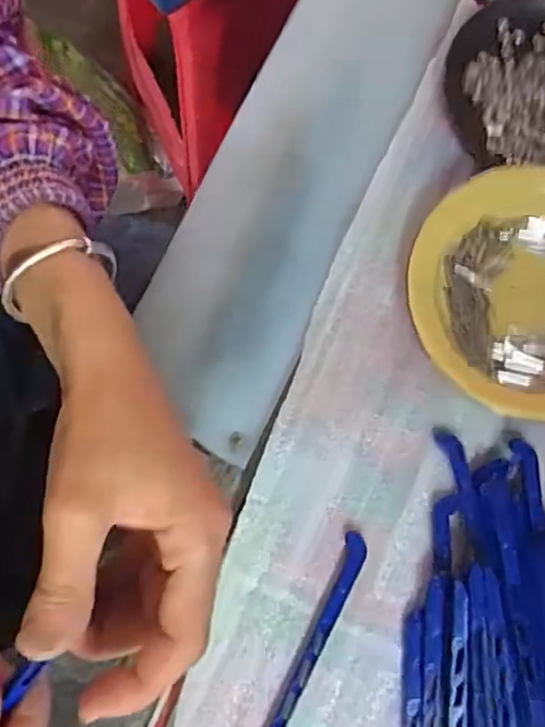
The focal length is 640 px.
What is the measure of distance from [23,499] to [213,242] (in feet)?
0.69

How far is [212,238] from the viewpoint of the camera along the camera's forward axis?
0.36m

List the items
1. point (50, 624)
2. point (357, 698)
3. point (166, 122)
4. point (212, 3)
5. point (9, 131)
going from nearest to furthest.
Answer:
point (50, 624), point (9, 131), point (357, 698), point (212, 3), point (166, 122)

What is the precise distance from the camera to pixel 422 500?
1.082 feet

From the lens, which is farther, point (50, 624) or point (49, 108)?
point (49, 108)

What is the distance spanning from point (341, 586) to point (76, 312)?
0.621 ft

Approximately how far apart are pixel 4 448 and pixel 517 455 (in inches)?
12.09

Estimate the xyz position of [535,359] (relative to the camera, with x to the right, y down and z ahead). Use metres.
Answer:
(0.142, -0.002, 0.343)

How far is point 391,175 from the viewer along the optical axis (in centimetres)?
36.3

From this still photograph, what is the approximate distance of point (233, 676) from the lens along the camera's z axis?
314 mm

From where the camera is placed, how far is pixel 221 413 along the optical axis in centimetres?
34.0

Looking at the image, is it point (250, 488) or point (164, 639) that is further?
point (250, 488)

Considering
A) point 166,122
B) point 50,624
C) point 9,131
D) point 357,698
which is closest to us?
point 50,624

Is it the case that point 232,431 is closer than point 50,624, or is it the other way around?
point 50,624

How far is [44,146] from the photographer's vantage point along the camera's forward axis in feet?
0.92

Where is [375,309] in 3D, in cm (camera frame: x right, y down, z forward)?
(5.7, -3.0, 35.1)

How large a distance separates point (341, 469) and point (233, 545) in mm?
67

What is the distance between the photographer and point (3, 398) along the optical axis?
0.41 meters

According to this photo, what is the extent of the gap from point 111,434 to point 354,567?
15.8cm

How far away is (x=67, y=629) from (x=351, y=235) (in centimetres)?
24.0

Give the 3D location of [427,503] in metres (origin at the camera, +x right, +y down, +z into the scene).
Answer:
(0.080, 0.072, 0.330)

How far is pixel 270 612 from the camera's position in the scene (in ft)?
1.06

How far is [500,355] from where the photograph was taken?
0.34 m
